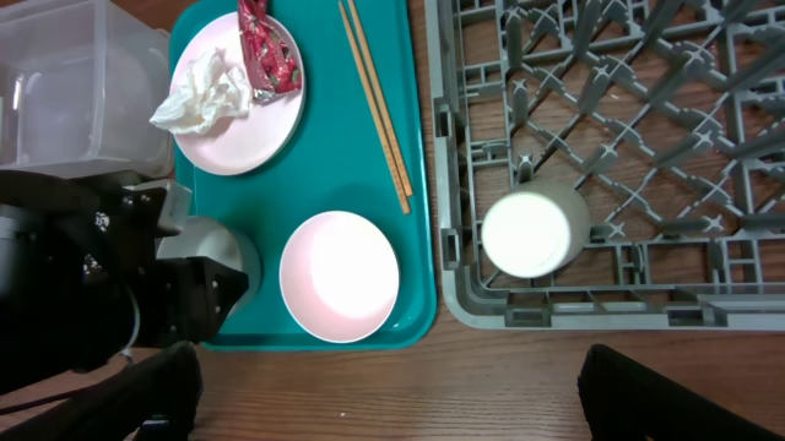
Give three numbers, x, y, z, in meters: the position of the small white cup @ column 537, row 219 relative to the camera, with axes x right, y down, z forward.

(0.093, 0.001, 0.248)

